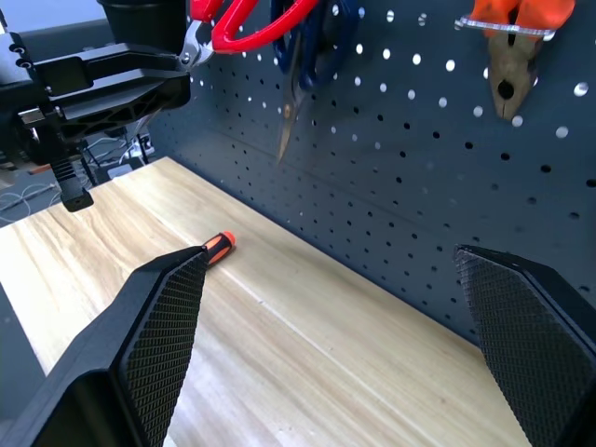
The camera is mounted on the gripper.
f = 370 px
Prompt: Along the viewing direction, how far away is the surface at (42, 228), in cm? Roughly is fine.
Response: Looks like 51 centimeters.

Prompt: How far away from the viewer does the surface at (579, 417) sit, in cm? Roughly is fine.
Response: It's about 6 centimeters away.

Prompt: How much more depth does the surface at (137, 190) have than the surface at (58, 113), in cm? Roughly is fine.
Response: 41 centimeters more distance.

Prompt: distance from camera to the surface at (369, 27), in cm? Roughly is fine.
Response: About 25 centimeters.

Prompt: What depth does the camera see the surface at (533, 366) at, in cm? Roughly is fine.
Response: About 7 centimeters from the camera.

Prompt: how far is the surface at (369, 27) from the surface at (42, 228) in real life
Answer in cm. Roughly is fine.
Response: They're about 50 centimeters apart.

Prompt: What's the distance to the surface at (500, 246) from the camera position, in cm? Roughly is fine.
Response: The surface at (500, 246) sits about 26 centimeters away.

